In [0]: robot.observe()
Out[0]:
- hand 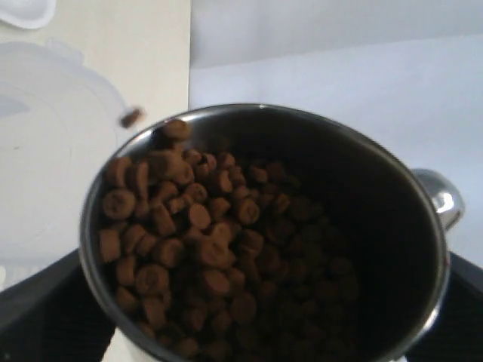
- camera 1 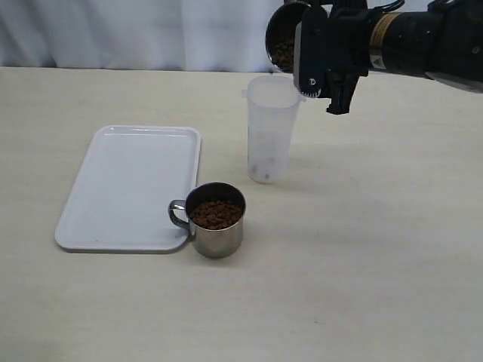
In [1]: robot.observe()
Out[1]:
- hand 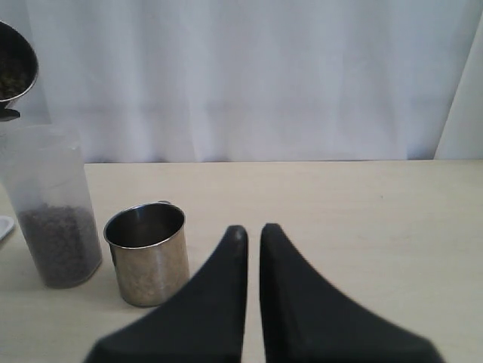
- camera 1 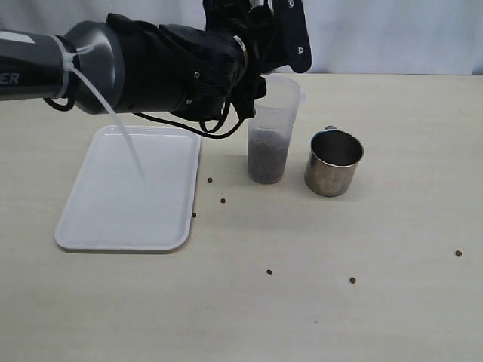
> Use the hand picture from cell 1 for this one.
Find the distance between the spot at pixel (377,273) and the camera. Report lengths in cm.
44.4 centimetres
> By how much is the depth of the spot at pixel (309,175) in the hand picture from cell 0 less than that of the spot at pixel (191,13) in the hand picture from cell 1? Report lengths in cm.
49.2 centimetres
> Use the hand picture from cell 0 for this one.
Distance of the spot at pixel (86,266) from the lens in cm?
7.9 centimetres
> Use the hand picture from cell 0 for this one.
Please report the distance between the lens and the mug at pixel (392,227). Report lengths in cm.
11.1 centimetres
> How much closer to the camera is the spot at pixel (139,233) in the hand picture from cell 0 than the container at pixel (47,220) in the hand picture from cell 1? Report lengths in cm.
29.0 centimetres
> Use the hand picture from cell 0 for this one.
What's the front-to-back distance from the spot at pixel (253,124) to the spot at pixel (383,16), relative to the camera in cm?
29.6 centimetres
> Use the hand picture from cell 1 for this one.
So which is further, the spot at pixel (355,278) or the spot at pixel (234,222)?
The spot at pixel (234,222)
